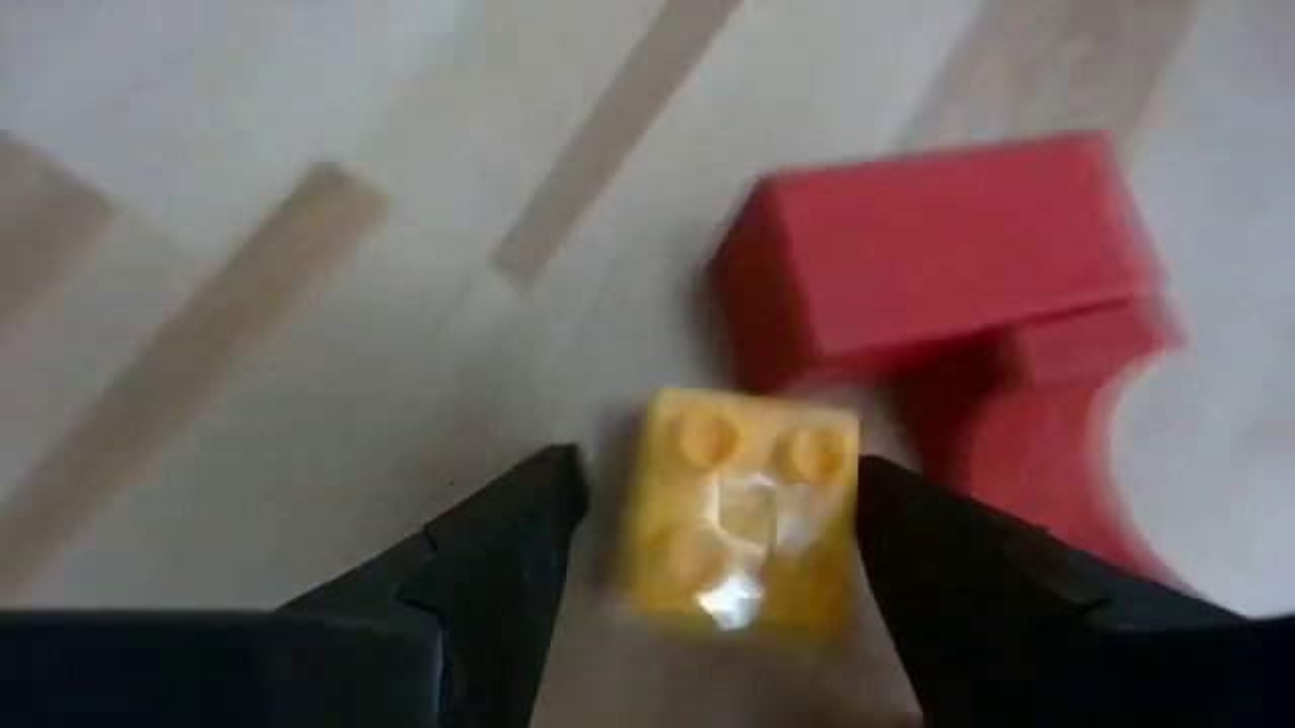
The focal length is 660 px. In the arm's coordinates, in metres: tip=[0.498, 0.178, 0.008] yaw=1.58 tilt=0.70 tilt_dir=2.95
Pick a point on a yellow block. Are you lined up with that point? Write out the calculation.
Yellow block: pixel (741, 504)
Where the gripper would land if lowered straight down: (720, 481)
Error right in the picture ≈ -0.001 m
Error up in the picture ≈ -0.006 m
Picture right, in the arm's axes = (cos(yaw), sin(yaw)) = (cos(1.58), sin(1.58)) = (-0.009, 1.000)
Picture up, in the arm's axes = (-sin(yaw), cos(yaw)) = (-1.000, -0.009)
Move = error right * picture right + error up * picture up = -0.001 * (-0.009, 1.000) + (-0.006) * (-1.000, -0.009) = (0.006, -0.001) m
Goal = tip + move = (0.498, 0.178) + (0.006, -0.001) = (0.504, 0.177) m
Length of the move = sqrt(0.006^2 + (-0.001)^2) = 0.006 m
Lined up (within 0.02 m)? 0.006 < 0.02, so yes
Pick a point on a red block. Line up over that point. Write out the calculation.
Red block: pixel (935, 251)
Where the gripper would land if lowered straight down: (720, 481)
Error right in the picture ≈ 0.026 m
Error up in the picture ≈ 0.031 m
Picture right, in the arm's axes = (cos(yaw), sin(yaw)) = (cos(1.58), sin(1.58)) = (-0.009, 1.000)
Picture up, in the arm's axes = (-sin(yaw), cos(yaw)) = (-1.000, -0.009)
Move = error right * picture right + error up * picture up = 0.026 * (-0.009, 1.000) + 0.031 * (-1.000, -0.009) = (-0.031, 0.026) m
Goal = tip + move = (0.498, 0.178) + (-0.031, 0.026) = (0.467, 0.204) m
Length of the move = sqrt((-0.031)^2 + 0.026^2) = 0.040 m
Lined up before moving (within 0.02 m)? 0.040 >= 0.02, so no
